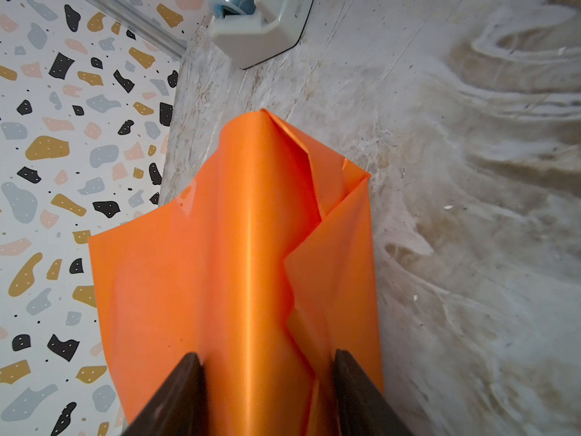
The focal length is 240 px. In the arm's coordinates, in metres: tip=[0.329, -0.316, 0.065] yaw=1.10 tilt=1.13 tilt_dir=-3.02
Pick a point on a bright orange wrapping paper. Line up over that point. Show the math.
Bright orange wrapping paper: pixel (237, 276)
Where the gripper would land: (350, 356)
Gap right in the picture ~ 0.019 m, after correcting for the viewing angle (in raw pixels, the point is left of the landing spot)
Gap up in the picture ~ 0.025 m
Picture right, in the arm's axes = (cos(yaw), sin(yaw)) = (cos(1.10), sin(1.10)) = (0.454, 0.891)
Picture up, in the arm's axes = (-sin(yaw), cos(yaw)) = (-0.891, 0.454)
Move = gap right * picture right + gap up * picture up = 0.019 * (0.454, 0.891) + 0.025 * (-0.891, 0.454) = (-0.014, 0.028) m
New position = tip + move = (0.329, -0.316) + (-0.014, 0.028) = (0.315, -0.288) m
Length of the move = sqrt((-0.014)**2 + 0.028**2) = 0.031 m
Lined up before moving (within 0.02 m)? 0.031 >= 0.02, so no
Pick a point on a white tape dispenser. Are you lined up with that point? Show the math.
White tape dispenser: pixel (256, 29)
Where the gripper would land: (350, 356)
Gap right in the picture ~ -0.034 m
Gap up in the picture ~ 0.248 m
Picture right, in the arm's axes = (cos(yaw), sin(yaw)) = (cos(1.10), sin(1.10)) = (0.454, 0.891)
Picture up, in the arm's axes = (-sin(yaw), cos(yaw)) = (-0.891, 0.454)
Move = gap right * picture right + gap up * picture up = -0.034 * (0.454, 0.891) + 0.248 * (-0.891, 0.454) = (-0.236, 0.082) m
New position = tip + move = (0.329, -0.316) + (-0.236, 0.082) = (0.093, -0.234) m
Length of the move = sqrt((-0.236)**2 + 0.082**2) = 0.250 m
Lined up (within 0.02 m)? 0.250 >= 0.02, so no
